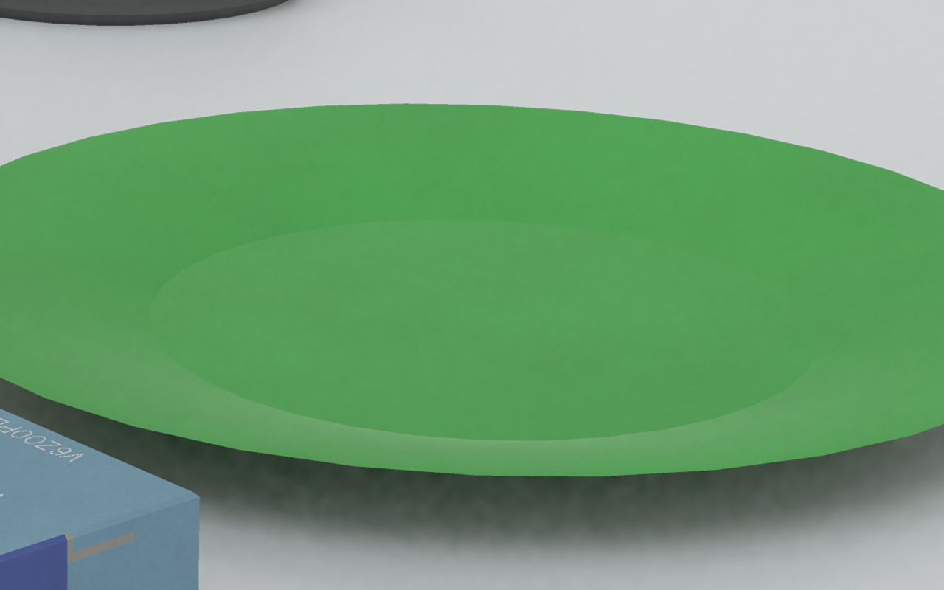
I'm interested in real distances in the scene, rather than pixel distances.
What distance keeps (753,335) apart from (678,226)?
0.067 m

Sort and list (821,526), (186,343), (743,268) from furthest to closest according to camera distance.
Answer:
(743,268) → (186,343) → (821,526)

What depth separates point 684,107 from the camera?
83.6 cm

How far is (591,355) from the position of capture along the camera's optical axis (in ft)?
2.090

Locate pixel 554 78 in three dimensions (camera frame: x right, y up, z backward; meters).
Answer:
(0.022, 0.058, -0.859)

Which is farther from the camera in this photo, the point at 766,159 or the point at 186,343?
the point at 766,159

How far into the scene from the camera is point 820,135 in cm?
81.5

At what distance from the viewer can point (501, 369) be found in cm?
62.7

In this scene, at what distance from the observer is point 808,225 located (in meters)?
0.704

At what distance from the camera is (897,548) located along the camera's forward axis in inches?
22.02

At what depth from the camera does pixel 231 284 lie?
0.670 m

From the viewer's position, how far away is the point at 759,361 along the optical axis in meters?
0.637

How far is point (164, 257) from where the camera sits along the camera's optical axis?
680 millimetres

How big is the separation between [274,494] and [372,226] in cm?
15.0

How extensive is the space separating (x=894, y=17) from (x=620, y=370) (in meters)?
0.341

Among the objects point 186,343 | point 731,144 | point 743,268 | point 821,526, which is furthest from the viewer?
point 731,144

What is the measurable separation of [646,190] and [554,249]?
0.036m

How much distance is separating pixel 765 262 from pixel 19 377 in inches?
7.44

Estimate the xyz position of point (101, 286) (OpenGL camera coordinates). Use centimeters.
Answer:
(-7.6, 0.2, -65.5)

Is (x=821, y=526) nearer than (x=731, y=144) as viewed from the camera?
Yes

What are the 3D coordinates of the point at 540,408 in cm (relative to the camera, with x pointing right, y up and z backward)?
(1.3, -2.2, -60.7)

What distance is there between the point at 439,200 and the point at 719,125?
121mm
